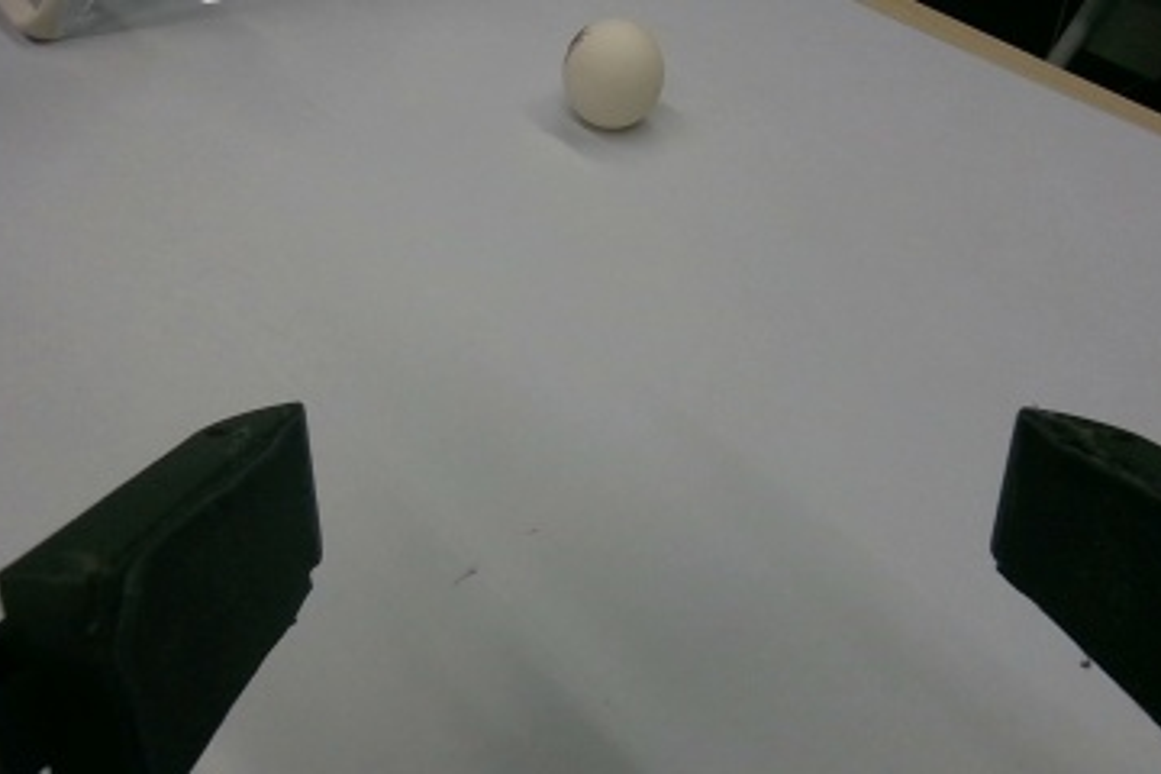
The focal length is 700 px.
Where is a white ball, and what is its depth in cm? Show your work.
Position in the image: (614, 62)
Endpoints: (565, 74), (662, 74)
Apparent size = 662 − 565 = 97 px
Physical size ≈ 3.7 cm
Distance = focal length × physical size ÷ apparent size = 700 × 3.7 ÷ 97 = 26.7 cm
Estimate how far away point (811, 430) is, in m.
0.201
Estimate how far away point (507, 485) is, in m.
0.178
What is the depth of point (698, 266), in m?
0.238
